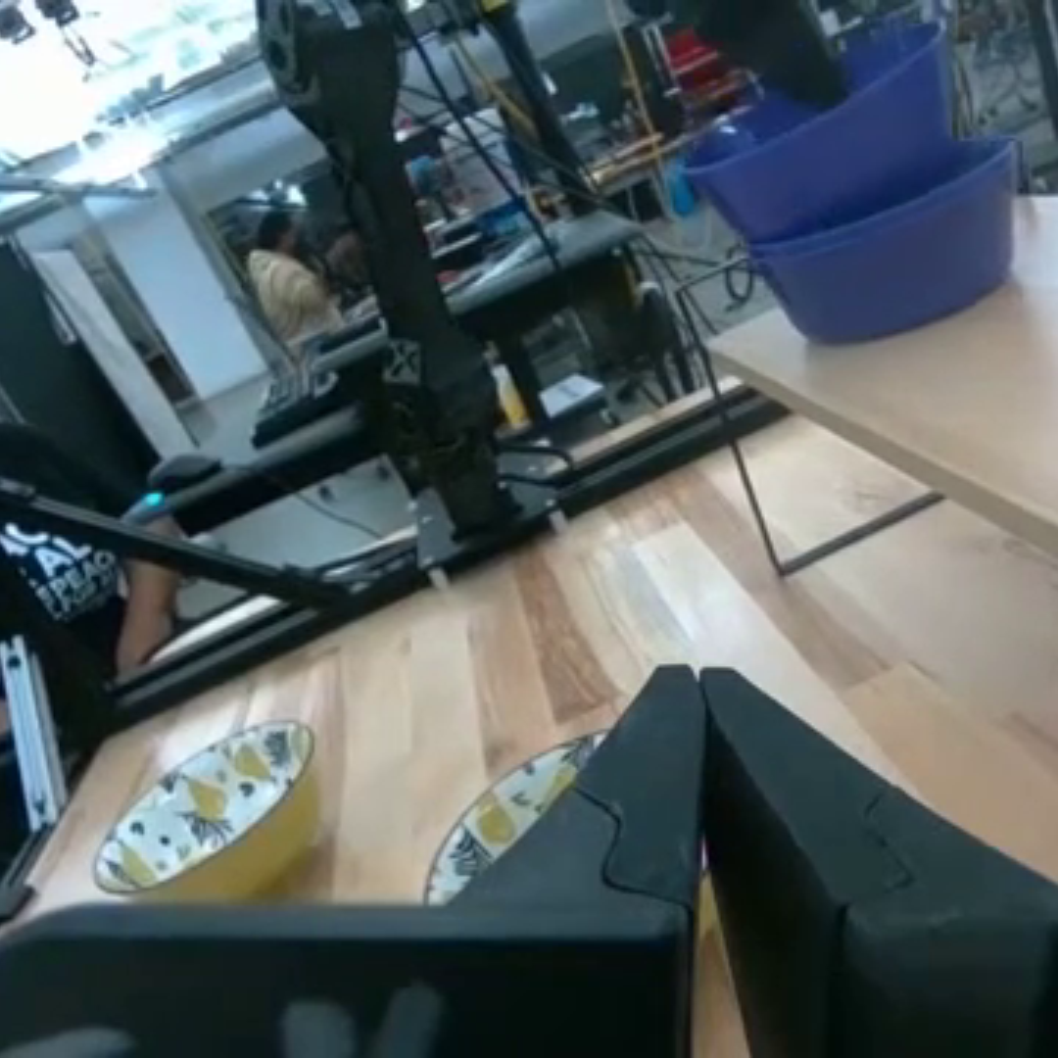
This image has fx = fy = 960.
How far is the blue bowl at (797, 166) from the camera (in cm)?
37.1
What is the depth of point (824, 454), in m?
0.691
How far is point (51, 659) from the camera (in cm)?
74.0
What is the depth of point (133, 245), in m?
4.116
